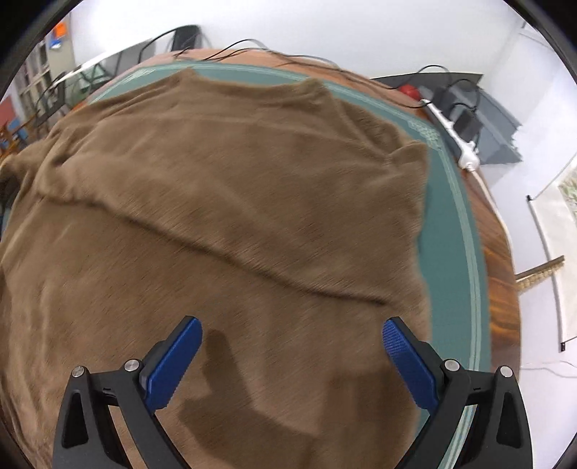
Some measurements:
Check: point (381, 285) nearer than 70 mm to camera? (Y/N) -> N
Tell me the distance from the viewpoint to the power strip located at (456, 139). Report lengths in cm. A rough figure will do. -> 31 cm from the camera.
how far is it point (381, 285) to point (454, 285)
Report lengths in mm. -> The distance is about 103 mm.
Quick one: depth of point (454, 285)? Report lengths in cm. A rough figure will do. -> Point (454, 285) sits about 18 cm away.
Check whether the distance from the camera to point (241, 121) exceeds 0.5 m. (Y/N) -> N
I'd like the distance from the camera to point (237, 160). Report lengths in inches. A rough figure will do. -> Depth: 7 in.
